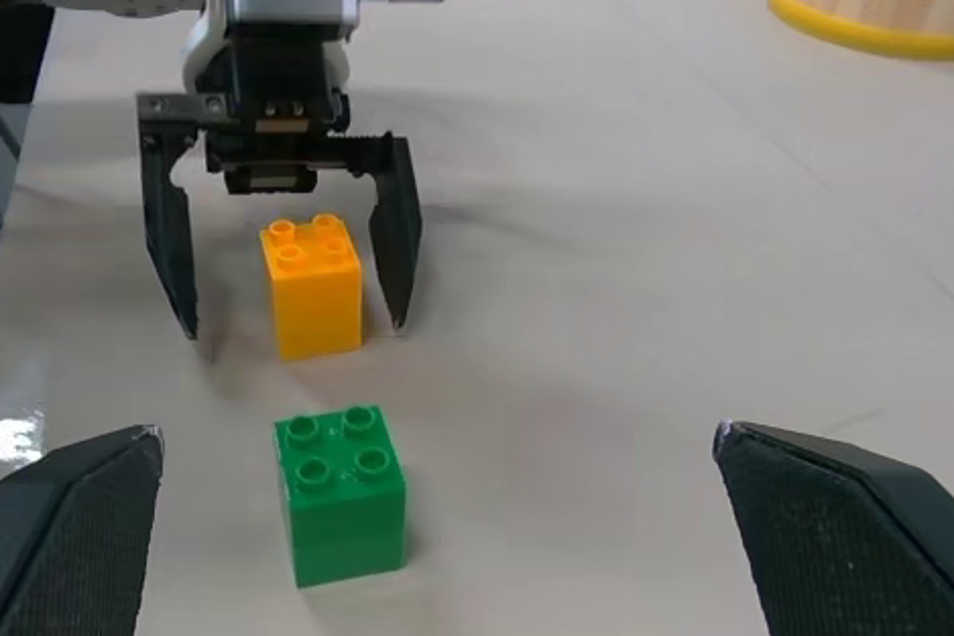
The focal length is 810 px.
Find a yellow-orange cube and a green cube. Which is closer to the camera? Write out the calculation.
Yellow-orange cube: pixel (314, 265), depth ≈ 26.6 cm
Green cube: pixel (340, 474), depth ≈ 20.3 cm
Comparison: 20.3 < 26.6
Closer: green cube
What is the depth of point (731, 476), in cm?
9.8
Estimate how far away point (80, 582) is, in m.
0.073
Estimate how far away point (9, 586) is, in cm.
6.3
